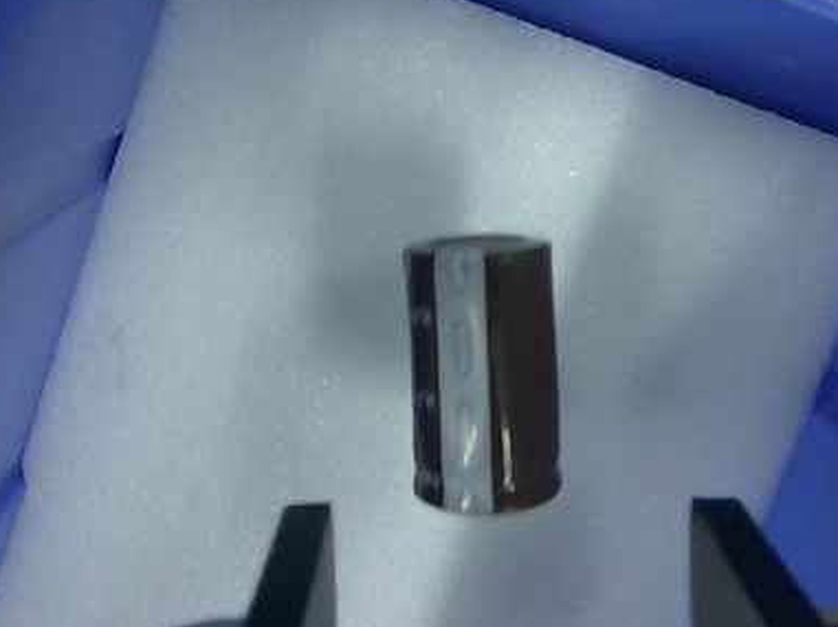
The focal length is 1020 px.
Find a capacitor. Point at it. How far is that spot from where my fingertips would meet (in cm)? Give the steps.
Where the fingertips would meet: pixel (511, 553), depth: about 16.0 cm
Capacitor: pixel (480, 289), depth: about 19.8 cm
Ahead = object depth - fingertip depth = 19.8 - 16.0 = 3.8 cm
Right of the fingertips: about -0.3 cm
Down from the fingertips: about -3.7 cm
Total distance = sqrt(ahead^2 + right^2 + down^2) = sqrt(3.8^2 + (-0.3)^2 + (-3.7)^2) = 5.3 cm
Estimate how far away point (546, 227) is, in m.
0.23
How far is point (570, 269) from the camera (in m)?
0.24
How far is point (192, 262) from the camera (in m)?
0.23
